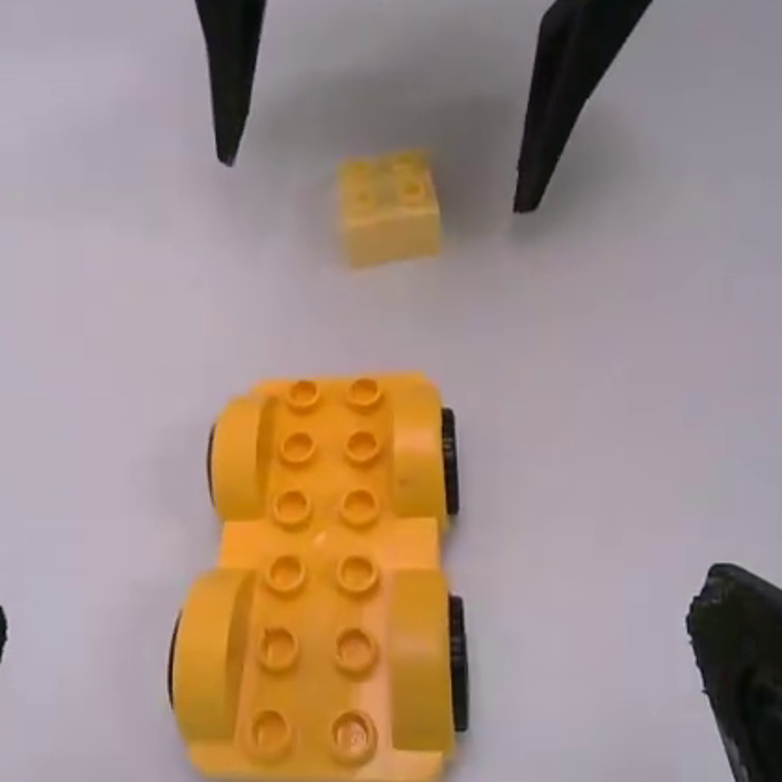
the pale-yellow plastic block at (389, 214) width (real): 0.031 meters.
